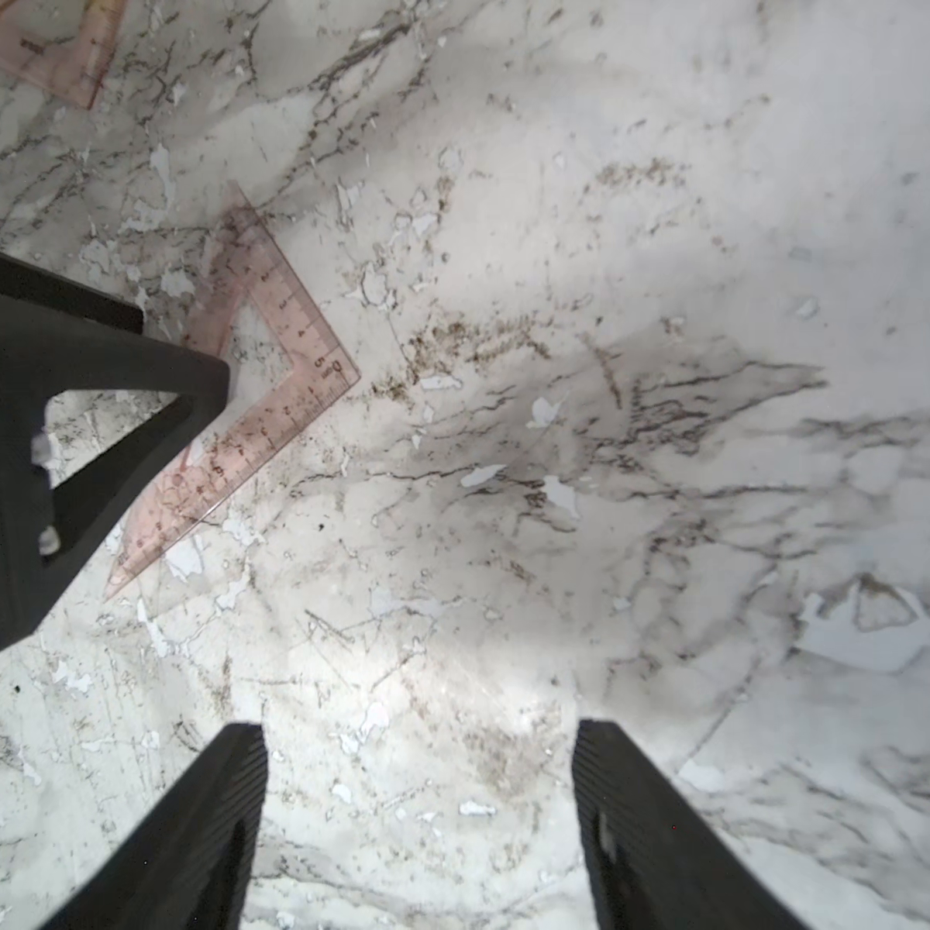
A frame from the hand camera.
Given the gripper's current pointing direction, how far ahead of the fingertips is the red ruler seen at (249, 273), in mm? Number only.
101

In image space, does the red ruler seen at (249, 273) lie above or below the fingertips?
above

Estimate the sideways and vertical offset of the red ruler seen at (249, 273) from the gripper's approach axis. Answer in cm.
4.8 left, 6.5 up

